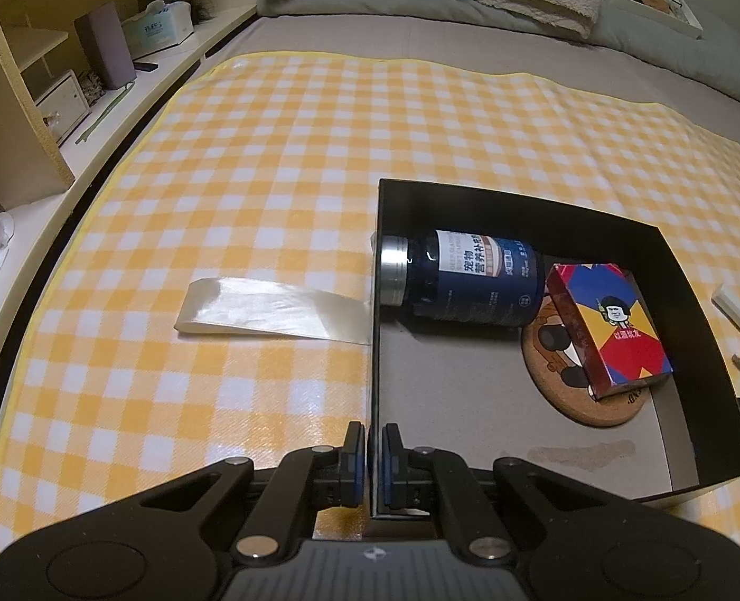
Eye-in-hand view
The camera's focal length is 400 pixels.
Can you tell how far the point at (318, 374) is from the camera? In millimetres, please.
215 millimetres
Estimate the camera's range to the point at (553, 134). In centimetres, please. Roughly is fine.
41 centimetres
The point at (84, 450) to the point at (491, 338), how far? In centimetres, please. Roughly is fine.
26 centimetres
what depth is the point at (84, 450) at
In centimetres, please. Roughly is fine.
17 centimetres
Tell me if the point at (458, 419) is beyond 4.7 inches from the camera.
Yes
